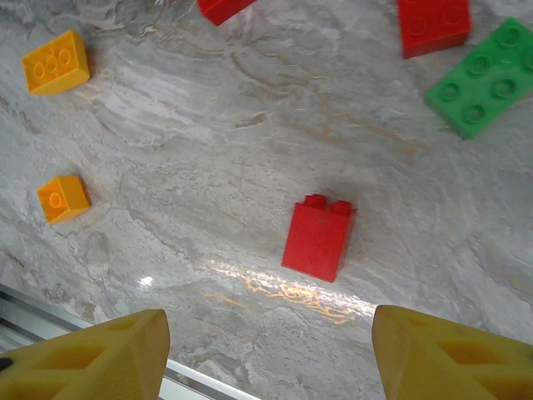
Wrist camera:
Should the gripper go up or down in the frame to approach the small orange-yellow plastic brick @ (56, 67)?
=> up
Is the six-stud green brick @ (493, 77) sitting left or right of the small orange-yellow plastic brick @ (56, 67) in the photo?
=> right
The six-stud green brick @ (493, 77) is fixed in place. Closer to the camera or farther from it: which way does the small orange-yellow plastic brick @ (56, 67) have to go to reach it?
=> closer
